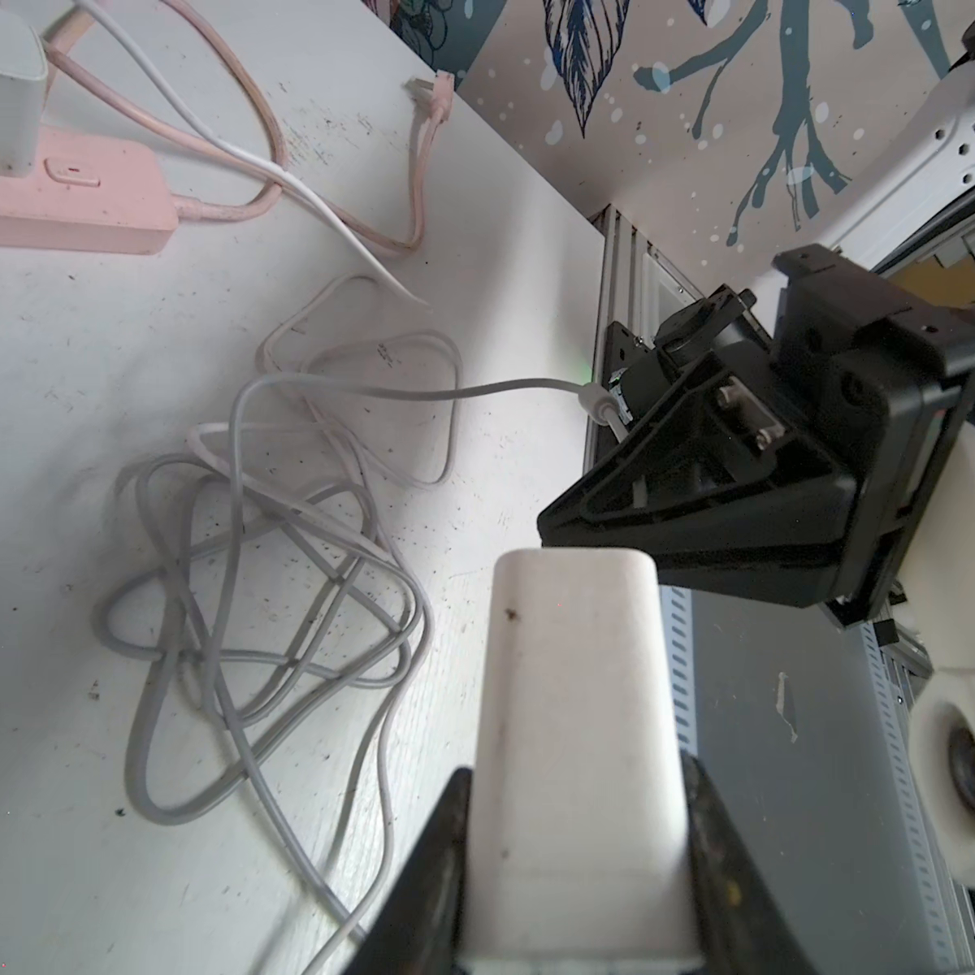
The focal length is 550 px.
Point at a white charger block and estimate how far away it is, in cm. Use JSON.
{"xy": [576, 841], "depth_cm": 7.1}
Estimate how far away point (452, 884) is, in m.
0.072
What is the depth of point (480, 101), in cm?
64.7
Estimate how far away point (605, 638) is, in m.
0.090
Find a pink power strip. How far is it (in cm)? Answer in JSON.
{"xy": [93, 201], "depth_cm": 25.1}
